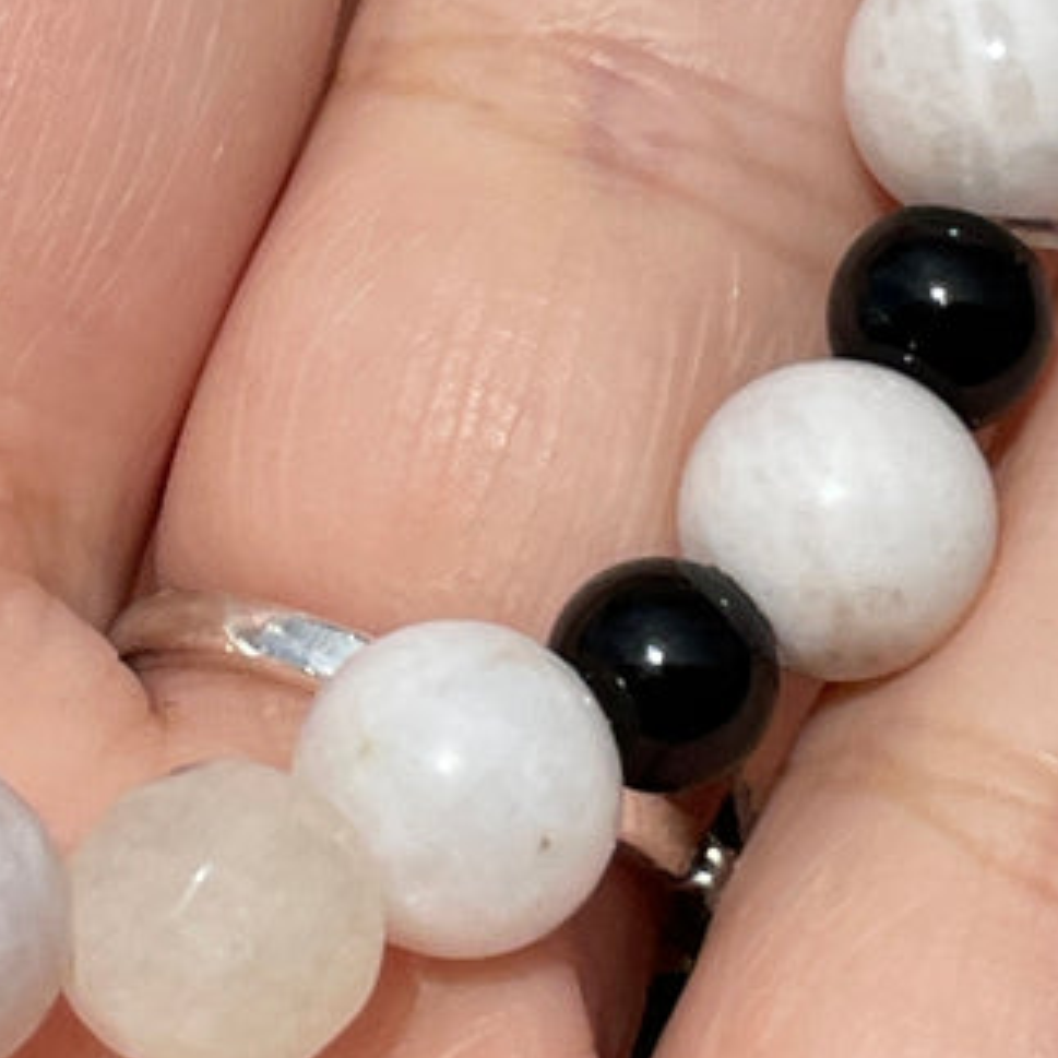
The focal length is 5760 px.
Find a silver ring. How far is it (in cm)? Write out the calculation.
Location: (325, 646)
Edges: (145, 601), (735, 853)
Size in the image = sqrt((735 - 145)**2 + (853 - 601)**2) = 642 px
Actual size ~ 2.0 cm
Distance = focal length * actual size / size in the image = 5760 * 2.0 / 642 = 17.9 cm
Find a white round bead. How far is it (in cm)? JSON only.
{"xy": [466, 781], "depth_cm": 16.8}
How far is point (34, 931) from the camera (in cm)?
16.5
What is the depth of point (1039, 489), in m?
0.174
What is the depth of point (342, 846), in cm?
16.8
